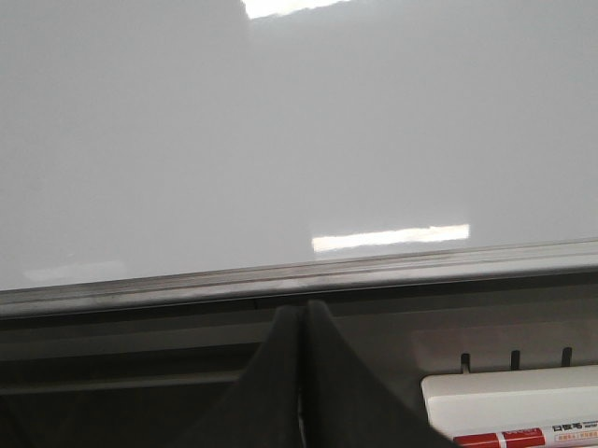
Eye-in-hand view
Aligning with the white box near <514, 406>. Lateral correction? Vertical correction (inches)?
6.7in to the right / 7.9in down

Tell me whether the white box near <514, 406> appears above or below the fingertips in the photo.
below

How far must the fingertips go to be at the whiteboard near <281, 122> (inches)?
~8.8in

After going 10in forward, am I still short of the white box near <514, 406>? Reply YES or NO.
NO

